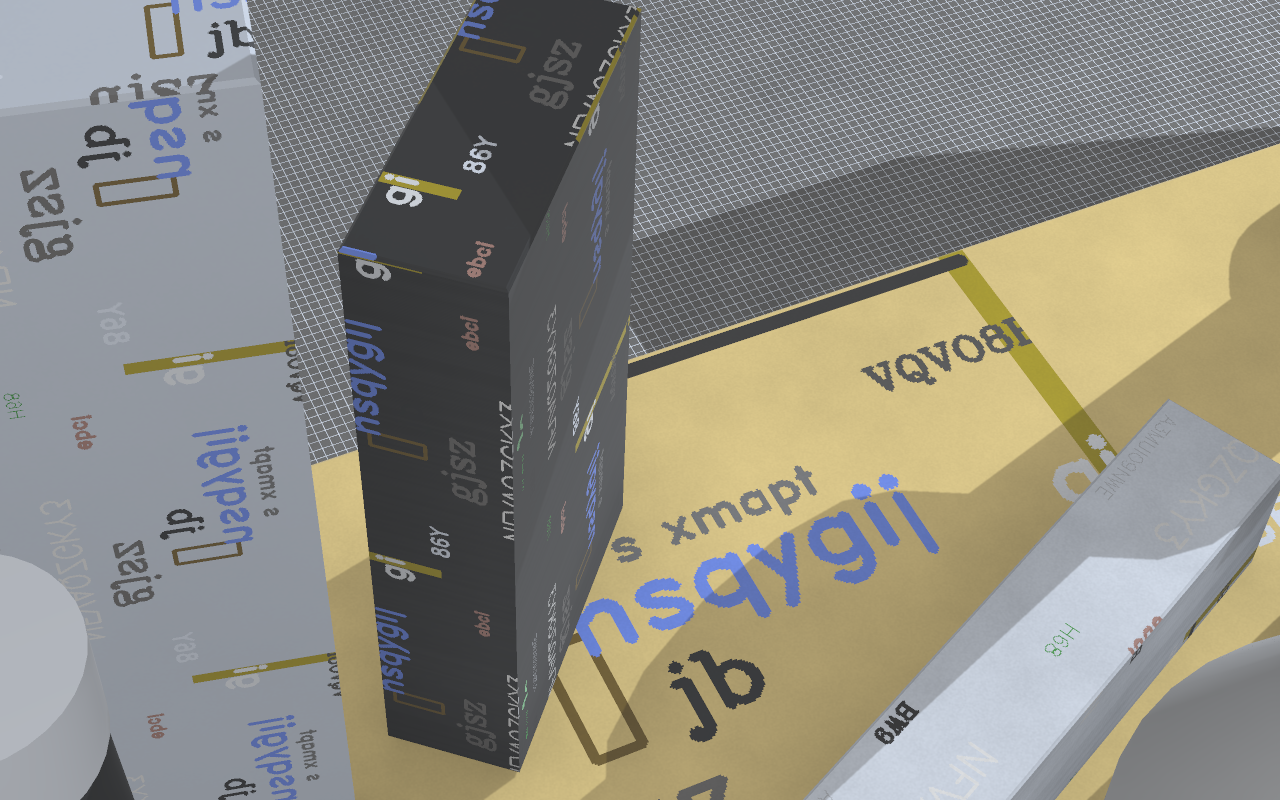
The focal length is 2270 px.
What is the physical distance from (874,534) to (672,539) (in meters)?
0.058

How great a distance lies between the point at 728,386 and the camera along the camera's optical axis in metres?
0.680

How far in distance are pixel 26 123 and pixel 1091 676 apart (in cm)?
32.8

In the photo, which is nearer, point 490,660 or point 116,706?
point 116,706

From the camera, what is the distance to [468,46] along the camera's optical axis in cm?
49.7

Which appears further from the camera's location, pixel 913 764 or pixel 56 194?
pixel 913 764

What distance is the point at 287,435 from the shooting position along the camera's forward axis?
1.292ft

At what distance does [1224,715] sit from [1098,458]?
361 mm

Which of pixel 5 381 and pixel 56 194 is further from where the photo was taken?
pixel 5 381

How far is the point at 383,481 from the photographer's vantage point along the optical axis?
512 millimetres

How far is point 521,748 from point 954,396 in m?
0.181

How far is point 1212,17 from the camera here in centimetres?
213.8

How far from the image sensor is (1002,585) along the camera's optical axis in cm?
58.2

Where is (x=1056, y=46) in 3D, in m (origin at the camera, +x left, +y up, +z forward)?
(-0.386, 0.328, 2.105)

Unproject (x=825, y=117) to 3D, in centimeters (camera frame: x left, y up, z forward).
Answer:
(-16.6, 25.3, 203.4)

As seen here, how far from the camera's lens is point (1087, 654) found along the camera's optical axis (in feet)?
1.865

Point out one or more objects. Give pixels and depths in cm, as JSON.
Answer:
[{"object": "box", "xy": [495, 364], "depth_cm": 46.9}]

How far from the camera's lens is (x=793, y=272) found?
1910 millimetres
